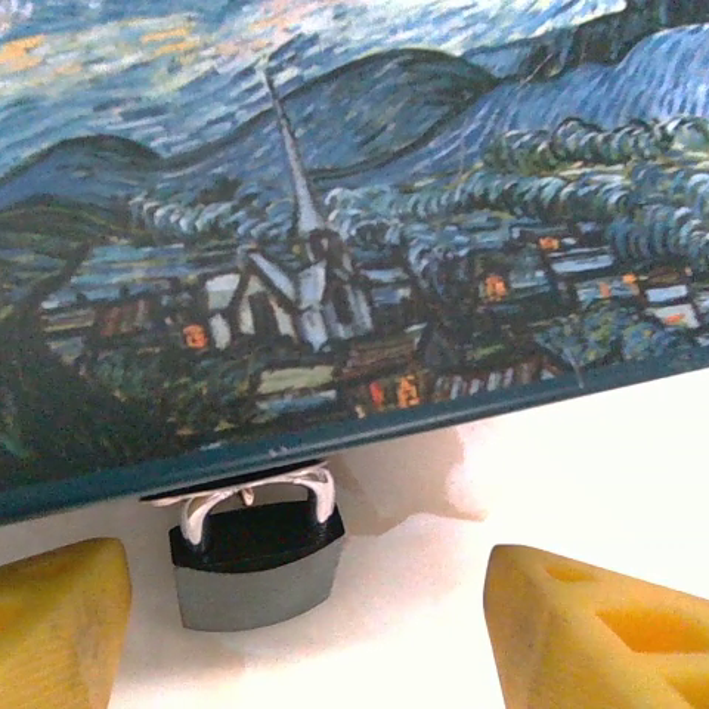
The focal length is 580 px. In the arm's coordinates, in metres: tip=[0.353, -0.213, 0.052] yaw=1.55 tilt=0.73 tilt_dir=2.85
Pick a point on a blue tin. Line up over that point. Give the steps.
Blue tin: at (328, 222)
Where the gripper would land: (308, 571)
Error right in the image ≈ -0.007 m, after correcting for the viewing angle (in raw pixels, the point is right of the landing spot)
Error up in the image ≈ 0.042 m
Image right, in the arm's axes = (cos(yaw), sin(yaw)) = (cos(1.55), sin(1.55)) = (0.021, 1.000)
Image up, in the arm's axes = (-sin(yaw), cos(yaw)) = (-1.000, 0.021)
Move = error right * image right + error up * image up = -0.007 * (0.021, 1.000) + 0.042 * (-1.000, 0.021) = (-0.042, -0.006) m
Target = tip + move = (0.353, -0.213) + (-0.042, -0.006) = (0.311, -0.219) m
Length of the move = sqrt((-0.042)^2 + (-0.006)^2) = 0.042 m
Lined up to begin with (within 0.02 m)? 0.042 >= 0.02, so no
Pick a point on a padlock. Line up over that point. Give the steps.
Padlock: at (254, 554)
Where the gripper would land: (308, 571)
Error right in the image ≈ -0.010 m
Error up in the image ≈ 0.003 m
Image right, in the arm's axes = (cos(yaw), sin(yaw)) = (cos(1.55), sin(1.55)) = (0.021, 1.000)
Image up, in the arm's axes = (-sin(yaw), cos(yaw)) = (-1.000, 0.021)
Move = error right * image right + error up * image up = -0.010 * (0.021, 1.000) + 0.003 * (-1.000, 0.021) = (-0.003, -0.010) m
Target = tip + move = (0.353, -0.213) + (-0.003, -0.010) = (0.350, -0.223) m
Length of the move = sqrt((-0.003)^2 + (-0.010)^2) = 0.010 m
Lined up to begin with (within 0.02 m)? 0.010 < 0.02, so yes
